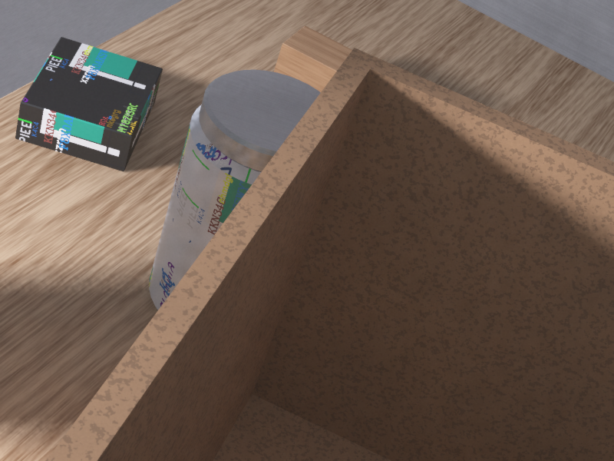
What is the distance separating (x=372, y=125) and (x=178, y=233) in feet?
0.506

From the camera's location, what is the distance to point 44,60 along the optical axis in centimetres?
231.2

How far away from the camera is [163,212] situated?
0.761 m

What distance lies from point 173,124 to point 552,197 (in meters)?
0.371

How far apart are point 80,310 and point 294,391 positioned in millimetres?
131

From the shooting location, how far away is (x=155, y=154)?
805 mm

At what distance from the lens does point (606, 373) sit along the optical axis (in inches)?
22.50

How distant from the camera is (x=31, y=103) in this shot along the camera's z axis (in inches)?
29.89

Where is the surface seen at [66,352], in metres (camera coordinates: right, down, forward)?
(-0.131, 0.066, 0.651)

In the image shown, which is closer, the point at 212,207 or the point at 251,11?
the point at 212,207

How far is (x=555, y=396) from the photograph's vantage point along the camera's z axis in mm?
589

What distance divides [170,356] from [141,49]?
1.849 ft

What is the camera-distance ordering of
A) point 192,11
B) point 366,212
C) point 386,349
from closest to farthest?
1. point 366,212
2. point 386,349
3. point 192,11

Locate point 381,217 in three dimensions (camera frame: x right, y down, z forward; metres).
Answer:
(0.035, -0.006, 0.568)

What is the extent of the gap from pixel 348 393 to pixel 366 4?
501 mm

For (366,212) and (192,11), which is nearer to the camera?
(366,212)

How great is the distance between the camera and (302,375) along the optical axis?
64.0cm

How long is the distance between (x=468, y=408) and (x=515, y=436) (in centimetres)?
2.8

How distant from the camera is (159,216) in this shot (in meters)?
0.757

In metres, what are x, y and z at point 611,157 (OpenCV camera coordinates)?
(0.245, -0.058, 0.964)

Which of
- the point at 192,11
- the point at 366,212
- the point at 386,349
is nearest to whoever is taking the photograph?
the point at 366,212

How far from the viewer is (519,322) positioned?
57.3 centimetres
